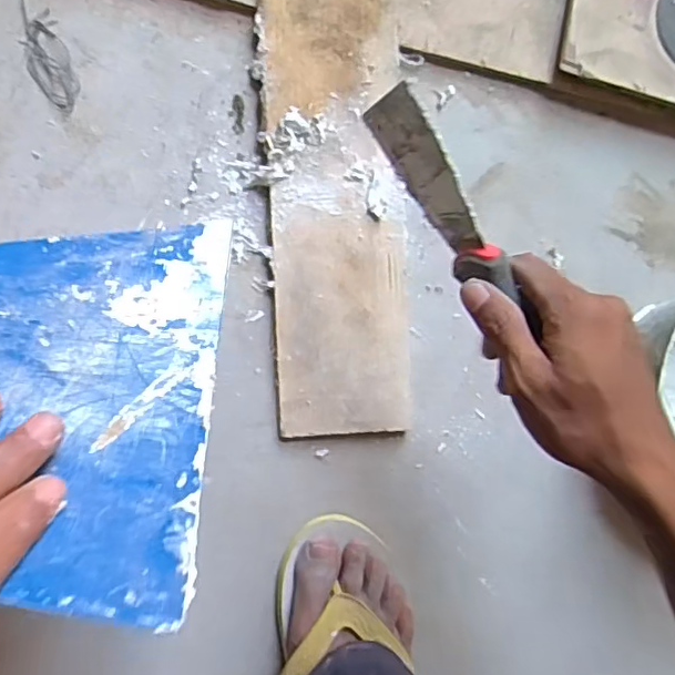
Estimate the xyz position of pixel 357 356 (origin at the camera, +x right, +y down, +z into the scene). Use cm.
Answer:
(1.4, 1.4, 48.2)

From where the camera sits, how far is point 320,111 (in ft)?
1.533

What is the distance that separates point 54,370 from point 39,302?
51 millimetres

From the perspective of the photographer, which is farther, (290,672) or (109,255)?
(290,672)

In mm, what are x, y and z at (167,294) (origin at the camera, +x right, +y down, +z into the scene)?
(-77, -20, 277)

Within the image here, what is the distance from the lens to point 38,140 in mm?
436

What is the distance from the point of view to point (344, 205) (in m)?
0.474

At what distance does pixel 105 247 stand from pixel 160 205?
0.502 ft

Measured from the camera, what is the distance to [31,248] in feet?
1.001

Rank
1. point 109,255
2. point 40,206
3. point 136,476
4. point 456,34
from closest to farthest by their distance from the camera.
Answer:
1. point 136,476
2. point 109,255
3. point 40,206
4. point 456,34

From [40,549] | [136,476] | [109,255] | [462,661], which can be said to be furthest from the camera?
[462,661]

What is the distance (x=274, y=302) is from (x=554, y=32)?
0.323 meters

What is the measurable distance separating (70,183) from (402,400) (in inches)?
11.74

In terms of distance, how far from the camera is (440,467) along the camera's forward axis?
51.0 centimetres

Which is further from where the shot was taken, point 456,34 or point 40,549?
point 456,34

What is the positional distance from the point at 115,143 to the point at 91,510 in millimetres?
339

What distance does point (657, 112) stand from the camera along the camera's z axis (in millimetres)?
543

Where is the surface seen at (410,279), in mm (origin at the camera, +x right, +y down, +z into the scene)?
(57, -47, 502)

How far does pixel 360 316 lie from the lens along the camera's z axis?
1.575 ft

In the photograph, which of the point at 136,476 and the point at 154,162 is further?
the point at 154,162

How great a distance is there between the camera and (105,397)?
8.76 inches

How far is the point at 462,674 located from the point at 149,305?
0.456 metres

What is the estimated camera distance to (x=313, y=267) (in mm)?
471
